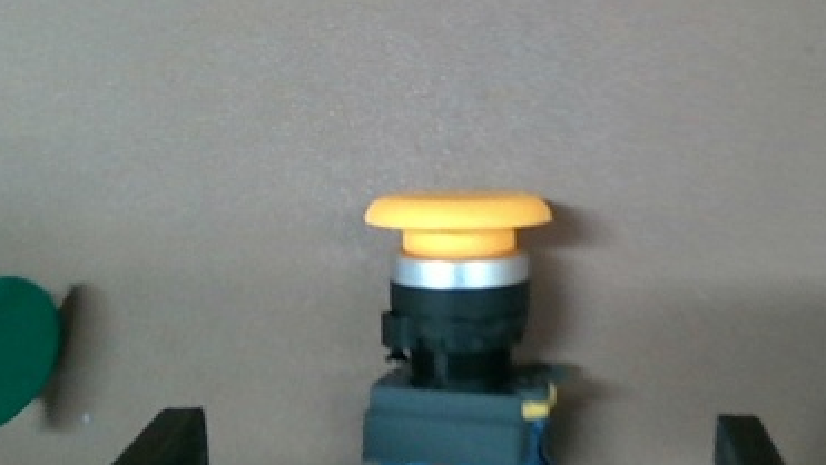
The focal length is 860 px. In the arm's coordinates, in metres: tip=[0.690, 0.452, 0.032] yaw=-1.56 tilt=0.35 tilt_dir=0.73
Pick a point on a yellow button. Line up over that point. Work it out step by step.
Yellow button: at (455, 359)
Where the gripper would land: (472, 430)
Gap right in the image ≈ -0.005 m
Gap up in the image ≈ 0.013 m
Image right, in the arm's axes = (cos(yaw), sin(yaw)) = (cos(-1.56), sin(-1.56)) = (0.011, -1.000)
Image up, in the arm's axes = (-sin(yaw), cos(yaw)) = (1.000, 0.011)
Move = gap right · image right + gap up · image up = -0.005 · (0.011, -1.000) + 0.013 · (1.000, 0.011) = (0.013, 0.005) m
New position = tip + move = (0.690, 0.452) + (0.013, 0.005) = (0.703, 0.457) m
Length of the move = √(0.013² + 0.005²) = 0.014 m
Lined up to begin with (within 0.02 m)? 0.014 < 0.02, so yes
